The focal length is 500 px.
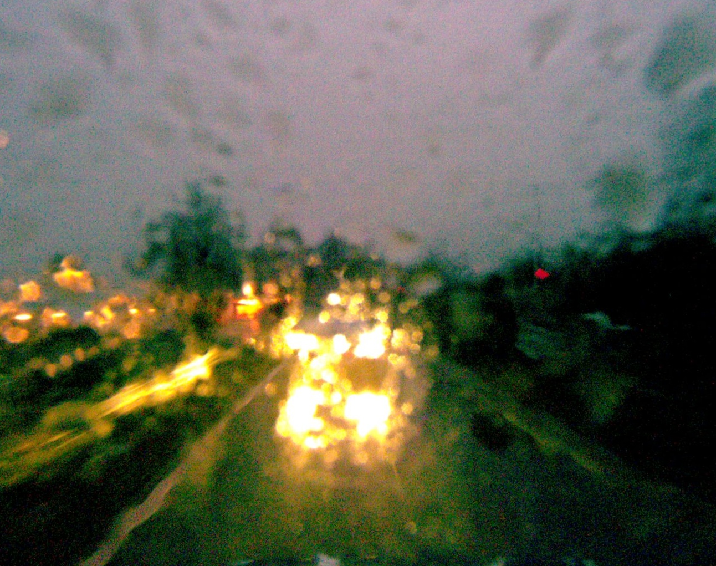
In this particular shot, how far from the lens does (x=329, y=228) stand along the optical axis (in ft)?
145

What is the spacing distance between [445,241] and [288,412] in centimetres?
1343

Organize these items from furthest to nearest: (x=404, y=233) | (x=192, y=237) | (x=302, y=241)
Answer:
(x=404, y=233), (x=302, y=241), (x=192, y=237)

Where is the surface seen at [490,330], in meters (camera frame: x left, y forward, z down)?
(-2.95, 11.57, 1.10)

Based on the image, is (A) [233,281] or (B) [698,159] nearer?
(B) [698,159]

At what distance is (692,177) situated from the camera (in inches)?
146

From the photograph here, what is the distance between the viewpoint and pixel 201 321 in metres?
19.5

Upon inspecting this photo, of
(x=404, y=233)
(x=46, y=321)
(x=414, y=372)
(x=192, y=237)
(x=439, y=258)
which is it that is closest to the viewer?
(x=414, y=372)

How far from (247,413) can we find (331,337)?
369cm

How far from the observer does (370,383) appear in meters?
12.1

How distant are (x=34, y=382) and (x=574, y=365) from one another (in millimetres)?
20215

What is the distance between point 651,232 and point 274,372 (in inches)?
381

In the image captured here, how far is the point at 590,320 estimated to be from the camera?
82.2 feet

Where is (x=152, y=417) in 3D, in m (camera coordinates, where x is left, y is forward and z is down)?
(2.33, 5.50, 1.51)

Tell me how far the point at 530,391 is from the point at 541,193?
26.5 metres

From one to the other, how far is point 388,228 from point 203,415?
184 ft

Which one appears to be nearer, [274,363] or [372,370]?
[372,370]

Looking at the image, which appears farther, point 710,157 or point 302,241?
point 302,241

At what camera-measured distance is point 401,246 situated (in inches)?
2481

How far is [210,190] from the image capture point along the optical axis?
19486 mm

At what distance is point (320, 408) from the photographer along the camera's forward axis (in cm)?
1091

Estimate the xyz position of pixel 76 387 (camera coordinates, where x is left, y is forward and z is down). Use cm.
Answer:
(1272, 2177, 468)

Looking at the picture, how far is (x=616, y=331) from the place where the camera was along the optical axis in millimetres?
19339
